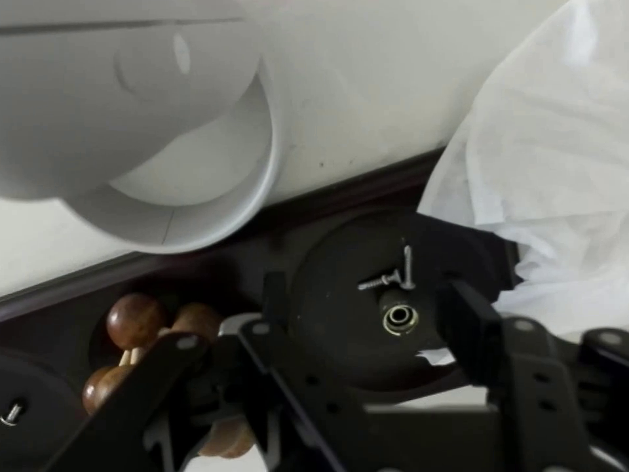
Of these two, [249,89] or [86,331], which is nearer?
[249,89]

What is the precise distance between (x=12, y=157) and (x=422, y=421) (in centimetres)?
8.5

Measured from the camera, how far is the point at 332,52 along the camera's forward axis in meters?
0.176

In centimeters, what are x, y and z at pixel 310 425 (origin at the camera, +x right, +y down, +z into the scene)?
(-0.1, 3.3, 8.3)

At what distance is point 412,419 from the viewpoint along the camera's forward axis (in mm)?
96

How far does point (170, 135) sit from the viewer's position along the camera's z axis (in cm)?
10.5

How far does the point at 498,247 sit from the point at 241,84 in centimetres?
12.6

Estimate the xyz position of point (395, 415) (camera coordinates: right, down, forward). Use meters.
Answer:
(0.016, 0.035, 0.095)

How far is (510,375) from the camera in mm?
101

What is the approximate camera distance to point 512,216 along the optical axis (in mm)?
176

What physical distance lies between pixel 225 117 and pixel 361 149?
0.054 metres

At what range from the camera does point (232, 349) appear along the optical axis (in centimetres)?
12.0

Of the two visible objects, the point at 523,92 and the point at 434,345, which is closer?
the point at 523,92

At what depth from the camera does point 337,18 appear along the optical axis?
171 mm

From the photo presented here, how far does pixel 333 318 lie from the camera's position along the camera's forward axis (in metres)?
0.212

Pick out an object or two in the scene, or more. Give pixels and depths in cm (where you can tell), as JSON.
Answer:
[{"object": "wooden ball puzzle", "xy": [136, 321], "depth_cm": 18.2}, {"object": "dark tray", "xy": [329, 353]}, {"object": "small silver ring-ended cylinder", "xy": [400, 316]}]

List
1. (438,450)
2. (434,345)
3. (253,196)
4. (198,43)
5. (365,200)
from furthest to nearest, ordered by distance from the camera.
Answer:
(434,345) > (365,200) > (253,196) > (198,43) > (438,450)

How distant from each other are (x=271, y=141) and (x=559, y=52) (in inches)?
4.20
